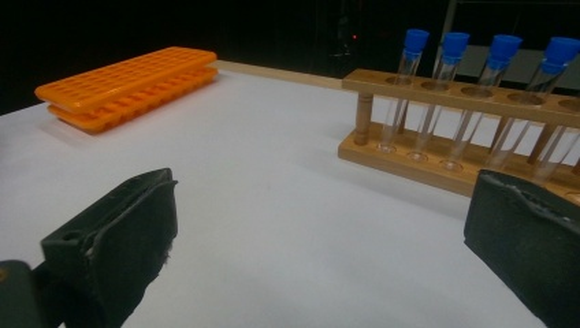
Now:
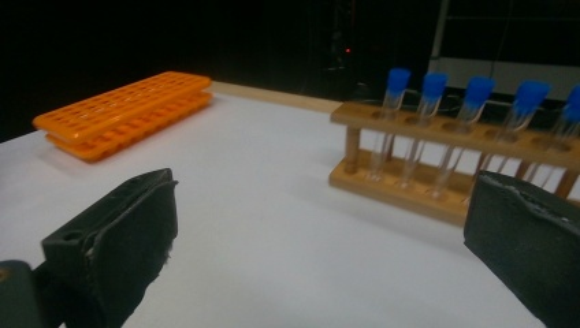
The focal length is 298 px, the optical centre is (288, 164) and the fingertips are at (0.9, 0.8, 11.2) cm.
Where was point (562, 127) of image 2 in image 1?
out of view
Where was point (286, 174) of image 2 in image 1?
[293, 146]
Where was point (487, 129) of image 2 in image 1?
[510, 92]
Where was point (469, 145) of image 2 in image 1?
[490, 109]
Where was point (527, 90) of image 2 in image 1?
[557, 47]
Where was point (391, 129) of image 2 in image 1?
[406, 94]
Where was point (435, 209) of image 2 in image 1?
[450, 179]
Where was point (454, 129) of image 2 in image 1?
[474, 92]
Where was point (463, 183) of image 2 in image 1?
[478, 154]
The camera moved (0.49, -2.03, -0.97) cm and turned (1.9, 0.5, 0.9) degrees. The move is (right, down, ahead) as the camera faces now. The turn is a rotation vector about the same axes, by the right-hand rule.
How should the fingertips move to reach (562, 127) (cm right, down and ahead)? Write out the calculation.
Match in image 1: out of view, so can't triangulate
Depth ≈ 20.4 cm
Right of the camera ≈ 19.0 cm
Down from the camera ≈ -2.5 cm
Offset = (right, down, depth) − fingertips = (19.0, -2.5, 20.4) − (0.9, 0.8, 11.2) = (18.1, -3.3, 9.2) cm
Between the fingers? no
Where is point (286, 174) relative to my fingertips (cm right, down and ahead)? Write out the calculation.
Match in image 1: (293, 146)
Lens distortion: small
Corrected for the turn = (293, 146) rotated by (-1.9, -0.5, -0.9) degrees = (290, 156)
Shift in y = 156 − 174 = -18 px
Pixels from centre = 156 − 164 = -8 px
Depth = (focal length × move down − pixels from centre × move ahead) / shift = (298 × (-2.03) − (-8) × (-0.97)) / (-18) = (-604.94 − 7.76) / (-18) = -612.7 / (-18) = 34.0 cm
Right of the camera = (x − centre x) × depth / focal length = (286 − 288) × 34.0 / 298 = -0.2 cm
Down from the camera = (y − centre y) × depth / focal length = (174 − 164) × 34.0 / 298 = 1.1 cm
Offset = (right, down, depth) − fingertips = (-0.2, 1.1, 34.0) − (0.9, 0.8, 11.2) = (-1.1, 0.3, 22.8) cm
Between the fingers? no
